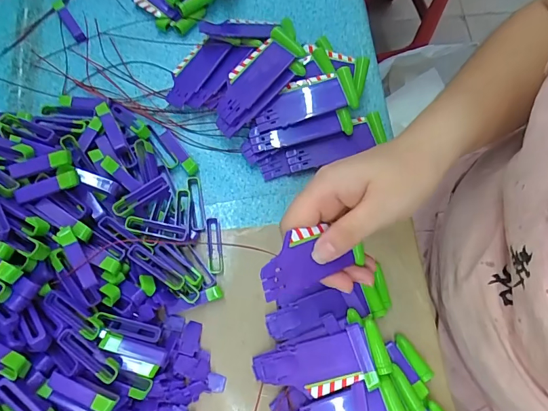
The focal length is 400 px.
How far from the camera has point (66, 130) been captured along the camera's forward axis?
0.334 m

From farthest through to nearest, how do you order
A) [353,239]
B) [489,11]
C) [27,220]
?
1. [489,11]
2. [27,220]
3. [353,239]

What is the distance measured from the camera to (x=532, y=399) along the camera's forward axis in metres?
0.294

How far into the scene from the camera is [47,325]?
27.3 cm

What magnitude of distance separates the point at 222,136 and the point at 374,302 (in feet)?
0.629

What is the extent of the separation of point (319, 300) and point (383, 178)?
117mm

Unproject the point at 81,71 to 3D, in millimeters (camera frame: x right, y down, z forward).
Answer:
(-176, -123, 366)

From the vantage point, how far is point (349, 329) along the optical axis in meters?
0.291

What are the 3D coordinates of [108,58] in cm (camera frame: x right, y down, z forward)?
(-15.4, -13.7, 37.5)

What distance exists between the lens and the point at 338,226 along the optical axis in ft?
0.839

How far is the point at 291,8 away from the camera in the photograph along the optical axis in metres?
0.406

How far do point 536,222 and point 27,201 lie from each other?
35.0 cm

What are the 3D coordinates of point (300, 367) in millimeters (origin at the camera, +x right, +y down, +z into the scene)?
(20, 120, 297)

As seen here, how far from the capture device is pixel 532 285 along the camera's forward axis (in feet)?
0.824

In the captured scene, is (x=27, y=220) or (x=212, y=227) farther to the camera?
(x=212, y=227)

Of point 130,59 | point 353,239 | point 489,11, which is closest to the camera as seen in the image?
point 353,239

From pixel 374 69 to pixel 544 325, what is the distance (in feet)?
0.861

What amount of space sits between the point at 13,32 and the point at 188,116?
0.187 meters

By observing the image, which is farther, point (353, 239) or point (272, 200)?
point (272, 200)

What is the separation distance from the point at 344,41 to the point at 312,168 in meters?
0.146

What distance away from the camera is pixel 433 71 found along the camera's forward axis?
0.840 meters

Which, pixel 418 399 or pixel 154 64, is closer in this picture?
pixel 418 399

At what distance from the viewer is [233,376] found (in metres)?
0.357
